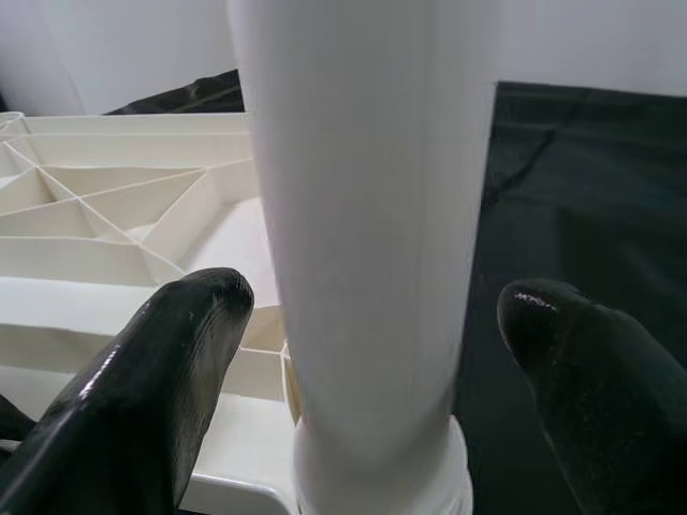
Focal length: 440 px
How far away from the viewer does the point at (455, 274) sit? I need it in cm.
6.0 centimetres.
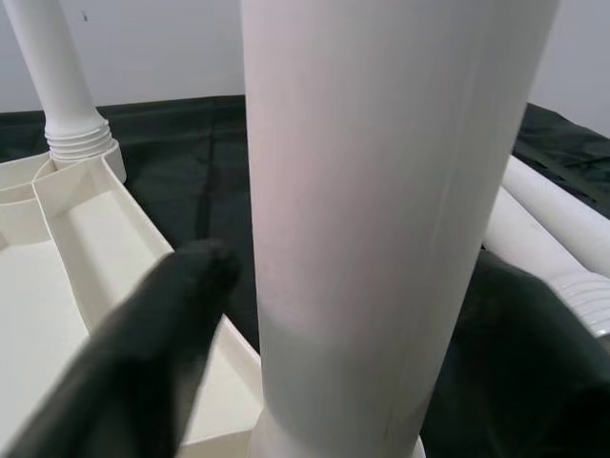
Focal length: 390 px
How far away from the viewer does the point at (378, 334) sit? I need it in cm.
6.3 centimetres.
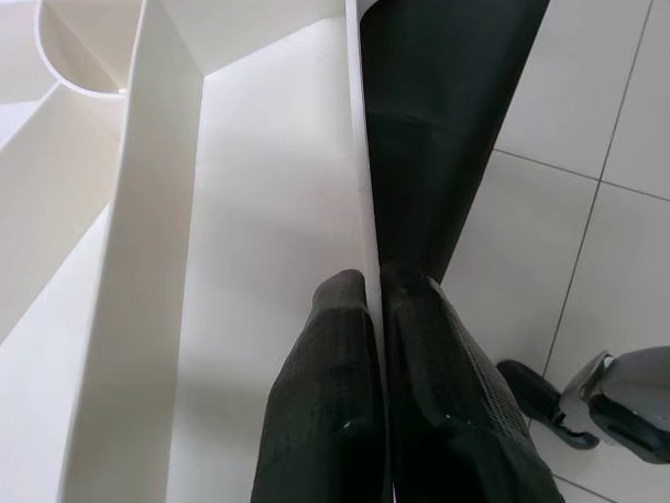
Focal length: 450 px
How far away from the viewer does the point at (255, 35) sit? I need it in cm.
19.5 centimetres.
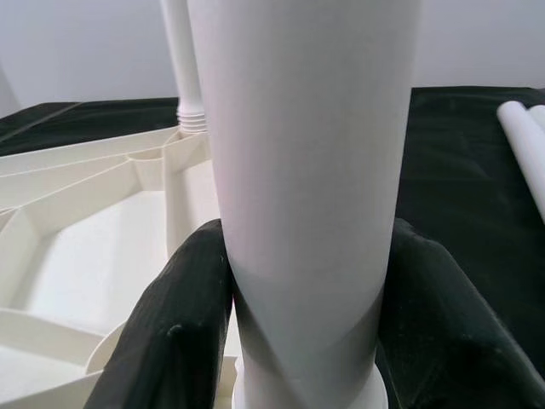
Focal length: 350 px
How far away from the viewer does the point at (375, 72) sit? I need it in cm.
5.2 centimetres.
